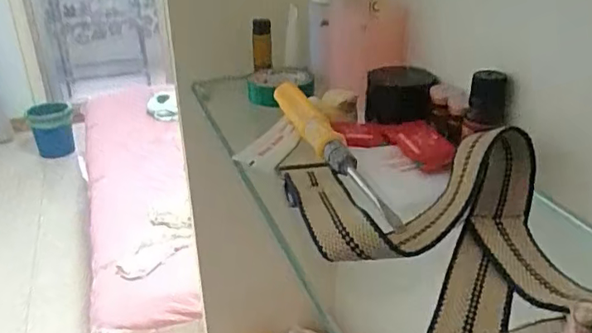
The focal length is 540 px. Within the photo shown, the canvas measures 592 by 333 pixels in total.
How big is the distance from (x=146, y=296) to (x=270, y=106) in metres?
1.338

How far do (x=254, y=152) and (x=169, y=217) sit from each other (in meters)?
1.570

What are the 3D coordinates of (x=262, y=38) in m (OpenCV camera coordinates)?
(-0.033, -0.126, 0.537)

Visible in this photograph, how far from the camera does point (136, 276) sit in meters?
1.680

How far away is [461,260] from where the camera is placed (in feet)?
0.888

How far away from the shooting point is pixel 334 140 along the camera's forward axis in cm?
35.8

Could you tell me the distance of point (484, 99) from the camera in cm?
35.2

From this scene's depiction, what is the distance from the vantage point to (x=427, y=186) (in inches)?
12.90

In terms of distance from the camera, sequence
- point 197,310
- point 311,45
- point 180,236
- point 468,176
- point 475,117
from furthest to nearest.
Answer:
point 180,236 > point 197,310 > point 311,45 > point 475,117 > point 468,176

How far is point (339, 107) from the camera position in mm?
426

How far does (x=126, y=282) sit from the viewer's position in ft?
5.551

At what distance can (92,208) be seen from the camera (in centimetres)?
230.1

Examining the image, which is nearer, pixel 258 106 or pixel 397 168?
pixel 397 168

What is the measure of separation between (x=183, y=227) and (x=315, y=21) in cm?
144.5

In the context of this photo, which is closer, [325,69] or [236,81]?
[236,81]

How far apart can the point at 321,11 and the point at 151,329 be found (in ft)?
4.112

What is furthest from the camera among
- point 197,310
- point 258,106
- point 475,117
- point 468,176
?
point 197,310

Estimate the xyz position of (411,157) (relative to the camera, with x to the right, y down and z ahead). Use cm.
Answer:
(7.8, -0.6, 36.8)

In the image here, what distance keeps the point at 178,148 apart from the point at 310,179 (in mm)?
2454

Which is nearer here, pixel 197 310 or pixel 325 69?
pixel 325 69

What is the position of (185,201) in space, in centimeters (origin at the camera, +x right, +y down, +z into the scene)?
(-40.9, 13.0, 200.7)

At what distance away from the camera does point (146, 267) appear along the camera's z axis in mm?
1714

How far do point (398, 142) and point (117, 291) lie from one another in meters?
1.527
